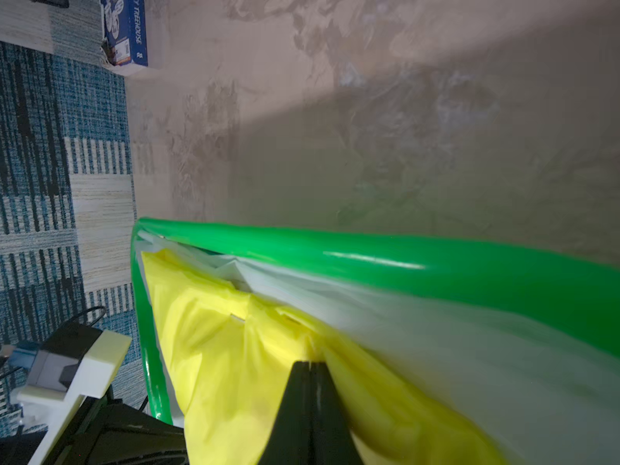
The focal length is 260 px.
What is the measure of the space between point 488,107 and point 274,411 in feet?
0.538

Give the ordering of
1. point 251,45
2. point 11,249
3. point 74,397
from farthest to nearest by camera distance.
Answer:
point 11,249, point 251,45, point 74,397

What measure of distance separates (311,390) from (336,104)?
17.5 centimetres

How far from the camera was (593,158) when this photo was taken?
4.30 inches

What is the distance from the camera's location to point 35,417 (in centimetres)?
18.2

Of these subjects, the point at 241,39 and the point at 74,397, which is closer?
the point at 74,397

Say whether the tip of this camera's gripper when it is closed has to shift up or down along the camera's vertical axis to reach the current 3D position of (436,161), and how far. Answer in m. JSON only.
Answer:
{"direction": "up", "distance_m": 0.088}

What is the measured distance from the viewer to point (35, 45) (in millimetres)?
480

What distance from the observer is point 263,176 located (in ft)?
0.855

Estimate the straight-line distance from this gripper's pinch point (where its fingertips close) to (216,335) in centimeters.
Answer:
6.8

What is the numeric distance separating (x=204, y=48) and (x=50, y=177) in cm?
47.1

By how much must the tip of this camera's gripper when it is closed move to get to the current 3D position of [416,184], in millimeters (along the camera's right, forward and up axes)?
(65, 64, 78)

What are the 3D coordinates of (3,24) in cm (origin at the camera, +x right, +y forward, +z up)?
(-53.4, 45.1, 33.8)

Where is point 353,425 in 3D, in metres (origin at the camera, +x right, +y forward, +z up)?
(0.014, 0.082, -0.056)

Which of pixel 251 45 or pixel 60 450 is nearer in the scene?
pixel 60 450

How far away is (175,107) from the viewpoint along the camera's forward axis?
0.382 m

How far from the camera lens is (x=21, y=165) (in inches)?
19.59

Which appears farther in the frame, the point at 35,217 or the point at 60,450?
the point at 35,217

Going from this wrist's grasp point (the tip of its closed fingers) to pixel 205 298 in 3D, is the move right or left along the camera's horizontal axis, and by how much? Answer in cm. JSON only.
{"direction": "left", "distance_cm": 6.0}

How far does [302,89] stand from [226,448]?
0.222 metres

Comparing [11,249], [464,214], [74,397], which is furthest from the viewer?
[11,249]

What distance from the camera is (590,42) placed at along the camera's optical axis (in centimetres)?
10.6

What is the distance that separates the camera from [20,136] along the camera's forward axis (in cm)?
48.9

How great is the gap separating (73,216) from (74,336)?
54.2 cm

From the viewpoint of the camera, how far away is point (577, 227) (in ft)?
0.377

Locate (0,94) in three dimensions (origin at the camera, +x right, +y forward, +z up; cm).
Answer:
(-55.3, 46.3, 23.1)

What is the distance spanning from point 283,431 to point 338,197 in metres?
0.157
